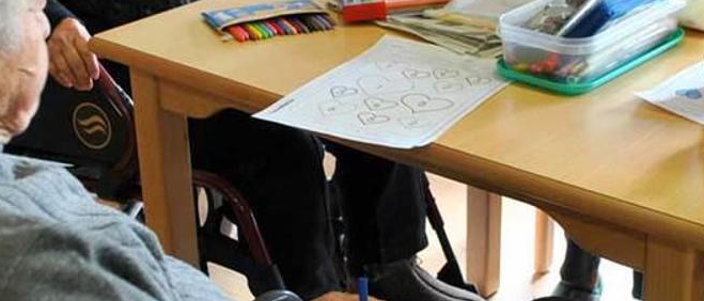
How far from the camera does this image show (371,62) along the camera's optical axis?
1.51 meters

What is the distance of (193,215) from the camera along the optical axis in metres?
1.74

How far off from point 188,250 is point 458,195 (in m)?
1.26

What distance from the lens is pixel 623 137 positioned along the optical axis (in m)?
1.28

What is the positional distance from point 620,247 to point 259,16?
67cm

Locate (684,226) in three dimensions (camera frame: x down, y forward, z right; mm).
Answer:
(73, 1103, 316)

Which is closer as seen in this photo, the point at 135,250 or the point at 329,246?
the point at 135,250

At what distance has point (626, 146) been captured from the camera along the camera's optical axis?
126 cm

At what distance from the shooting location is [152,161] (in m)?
1.66

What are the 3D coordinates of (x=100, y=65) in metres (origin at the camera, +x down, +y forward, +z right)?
(-0.13, 1.80, -0.38)

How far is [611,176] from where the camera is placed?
1.19 m

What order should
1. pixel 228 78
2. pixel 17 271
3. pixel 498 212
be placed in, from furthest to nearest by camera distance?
pixel 498 212, pixel 228 78, pixel 17 271

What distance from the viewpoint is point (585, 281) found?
7.75 ft

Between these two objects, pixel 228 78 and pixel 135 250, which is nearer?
pixel 135 250

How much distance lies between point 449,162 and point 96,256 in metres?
0.50

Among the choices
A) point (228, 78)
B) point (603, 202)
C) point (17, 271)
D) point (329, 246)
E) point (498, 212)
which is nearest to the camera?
point (17, 271)

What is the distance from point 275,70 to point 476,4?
0.34 meters

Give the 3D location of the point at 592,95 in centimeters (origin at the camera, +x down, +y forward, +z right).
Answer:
(-7, 139, 29)

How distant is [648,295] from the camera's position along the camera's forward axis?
1.18m

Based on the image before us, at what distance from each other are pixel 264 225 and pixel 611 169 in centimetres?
89

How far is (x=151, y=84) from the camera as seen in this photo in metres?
1.59

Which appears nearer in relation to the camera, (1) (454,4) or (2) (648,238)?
(2) (648,238)

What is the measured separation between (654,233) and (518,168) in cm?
16
